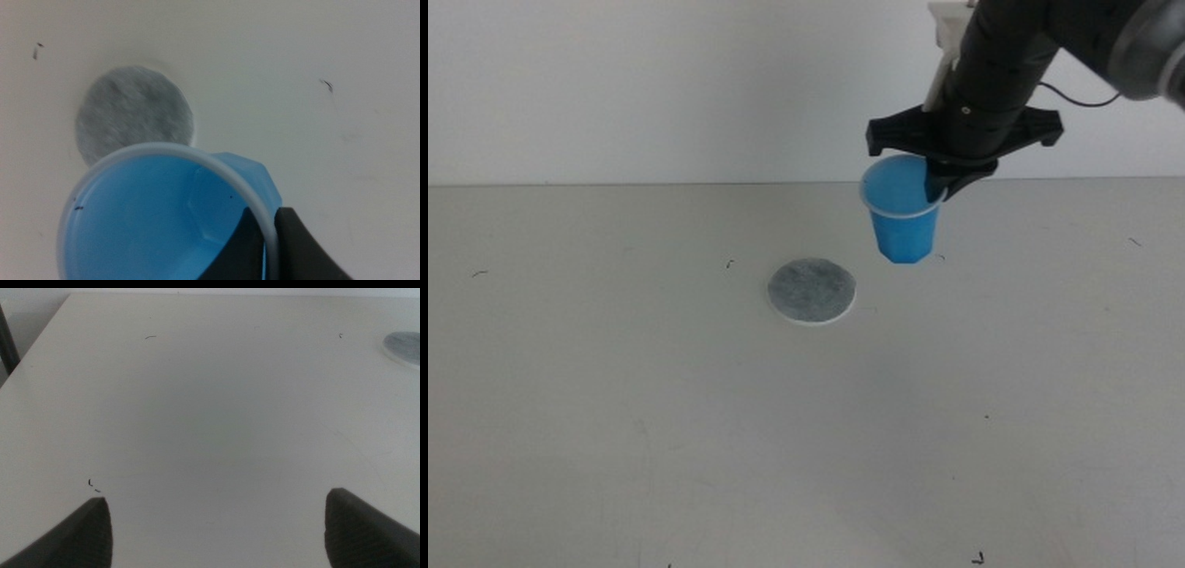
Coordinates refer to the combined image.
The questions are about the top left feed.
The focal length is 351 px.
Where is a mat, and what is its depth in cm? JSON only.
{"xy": [133, 113], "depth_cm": 25.0}
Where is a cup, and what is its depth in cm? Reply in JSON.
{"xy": [148, 218], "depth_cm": 15.5}
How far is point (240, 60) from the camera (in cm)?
24.6
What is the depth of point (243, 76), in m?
0.25
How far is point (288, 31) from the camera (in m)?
0.24
